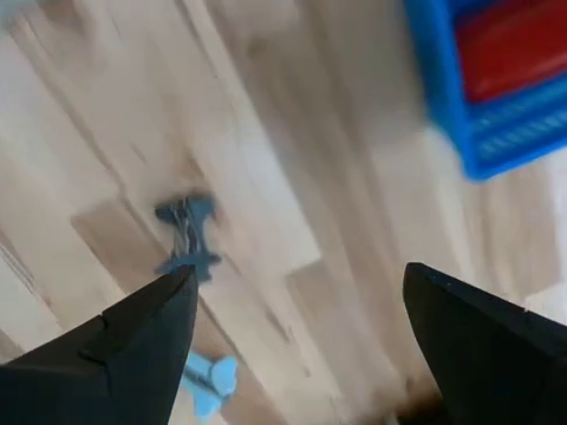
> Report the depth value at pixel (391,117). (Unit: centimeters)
Depth: 24.0 cm.
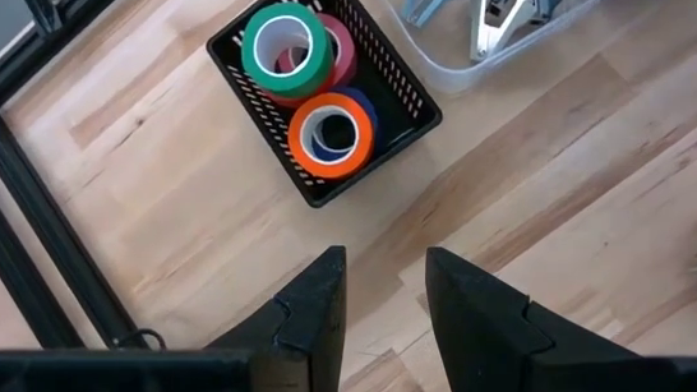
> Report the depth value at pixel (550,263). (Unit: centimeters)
Depth: 31.8 cm.
